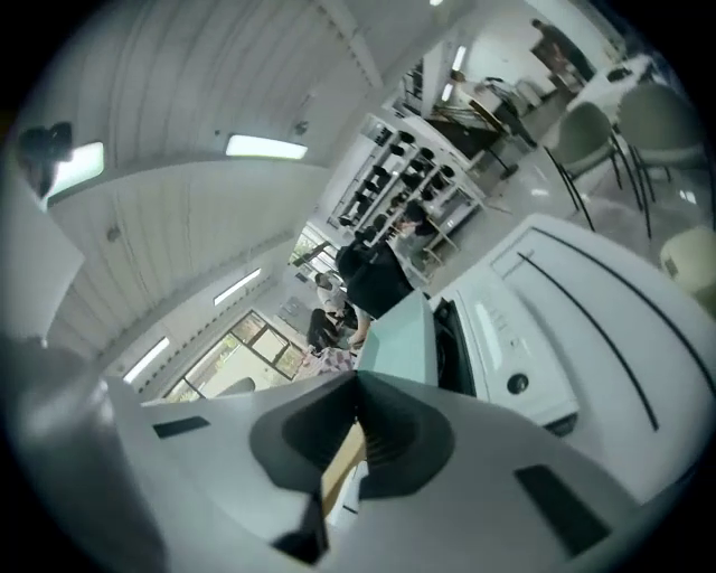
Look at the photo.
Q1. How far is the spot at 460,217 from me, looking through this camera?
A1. 260.8 cm

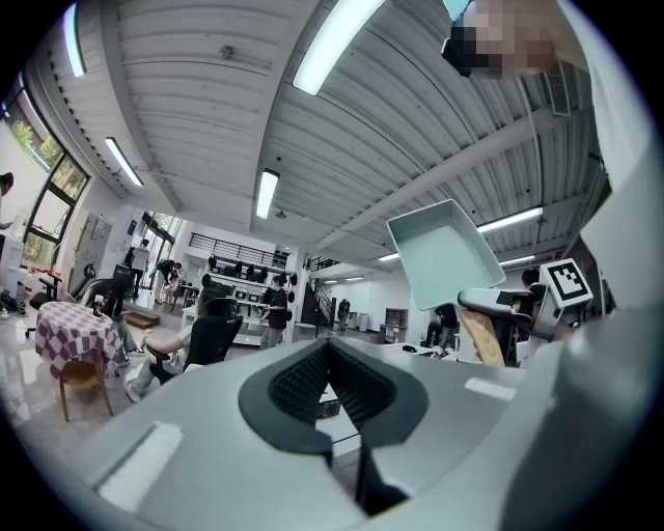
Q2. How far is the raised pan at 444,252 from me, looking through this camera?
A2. 25.9 cm

